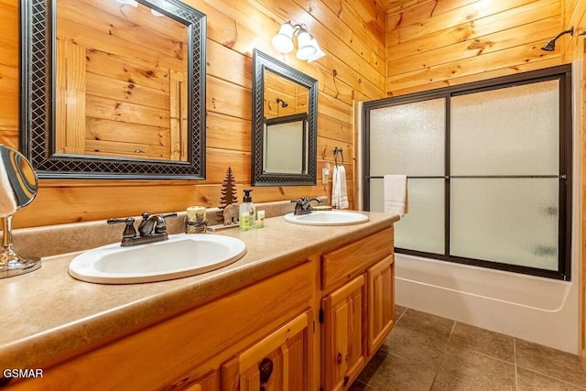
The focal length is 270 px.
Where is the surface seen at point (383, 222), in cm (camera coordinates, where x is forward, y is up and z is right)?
(141, -14, 47)

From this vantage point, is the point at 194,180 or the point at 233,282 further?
the point at 194,180

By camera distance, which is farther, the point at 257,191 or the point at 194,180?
the point at 257,191

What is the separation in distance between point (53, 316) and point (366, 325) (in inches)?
47.7

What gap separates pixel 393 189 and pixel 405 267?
2.21ft

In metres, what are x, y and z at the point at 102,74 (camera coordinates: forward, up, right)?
(0.92, 0.41, -0.65)

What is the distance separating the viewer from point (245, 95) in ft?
4.66

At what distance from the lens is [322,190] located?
2066 millimetres

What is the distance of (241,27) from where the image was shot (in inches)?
55.1

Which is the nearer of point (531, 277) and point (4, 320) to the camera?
point (4, 320)

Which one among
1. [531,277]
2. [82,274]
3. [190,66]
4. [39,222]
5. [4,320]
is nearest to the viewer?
[4,320]

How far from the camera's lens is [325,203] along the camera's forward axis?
205 centimetres

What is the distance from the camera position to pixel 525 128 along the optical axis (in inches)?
73.4

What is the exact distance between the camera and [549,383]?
1403 millimetres

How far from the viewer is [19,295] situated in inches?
20.7

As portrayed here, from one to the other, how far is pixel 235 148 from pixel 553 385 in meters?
2.02

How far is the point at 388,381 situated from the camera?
1426 millimetres

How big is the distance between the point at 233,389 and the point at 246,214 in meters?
0.66

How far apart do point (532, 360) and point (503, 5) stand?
9.13ft

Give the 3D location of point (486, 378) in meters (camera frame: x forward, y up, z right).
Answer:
(1.43, -0.97, 1.02)

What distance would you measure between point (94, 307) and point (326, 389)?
0.92 m

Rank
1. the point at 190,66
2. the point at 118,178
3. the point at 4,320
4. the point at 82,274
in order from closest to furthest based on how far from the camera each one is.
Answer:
1. the point at 4,320
2. the point at 82,274
3. the point at 118,178
4. the point at 190,66

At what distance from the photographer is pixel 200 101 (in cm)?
117
